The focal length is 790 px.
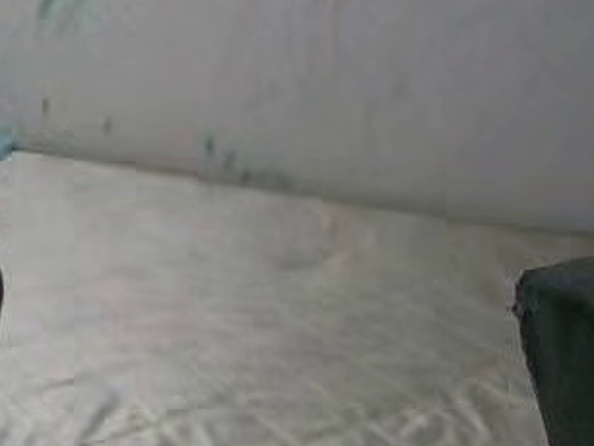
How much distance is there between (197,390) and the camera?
783 mm

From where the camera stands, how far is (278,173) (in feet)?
4.488

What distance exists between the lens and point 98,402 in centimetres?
73.3

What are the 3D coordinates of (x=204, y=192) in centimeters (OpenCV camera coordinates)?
(-15.0, -4.9, 128.7)

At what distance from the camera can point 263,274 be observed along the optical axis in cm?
105.4

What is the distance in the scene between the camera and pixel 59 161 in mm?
1295

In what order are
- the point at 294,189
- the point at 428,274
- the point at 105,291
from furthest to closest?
1. the point at 294,189
2. the point at 428,274
3. the point at 105,291

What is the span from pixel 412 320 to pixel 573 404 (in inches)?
36.53

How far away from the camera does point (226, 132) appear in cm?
134.2

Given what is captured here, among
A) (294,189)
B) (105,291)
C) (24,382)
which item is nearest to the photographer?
(24,382)

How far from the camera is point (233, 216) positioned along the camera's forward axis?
1.222m

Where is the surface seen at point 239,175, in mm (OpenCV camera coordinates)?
(-100, -81, 1367)

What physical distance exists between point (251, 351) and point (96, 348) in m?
0.170

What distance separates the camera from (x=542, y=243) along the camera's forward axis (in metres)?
1.346

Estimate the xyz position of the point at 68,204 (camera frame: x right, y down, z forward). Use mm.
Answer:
(-335, -27, 1144)

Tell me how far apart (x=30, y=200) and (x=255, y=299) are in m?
0.389

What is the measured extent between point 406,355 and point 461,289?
22.3 cm

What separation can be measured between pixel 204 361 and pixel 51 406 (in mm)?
179

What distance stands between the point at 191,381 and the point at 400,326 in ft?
1.003

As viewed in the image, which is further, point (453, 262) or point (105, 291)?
point (453, 262)

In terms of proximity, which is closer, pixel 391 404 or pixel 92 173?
pixel 391 404

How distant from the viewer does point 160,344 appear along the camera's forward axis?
849mm

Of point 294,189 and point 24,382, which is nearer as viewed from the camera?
point 24,382
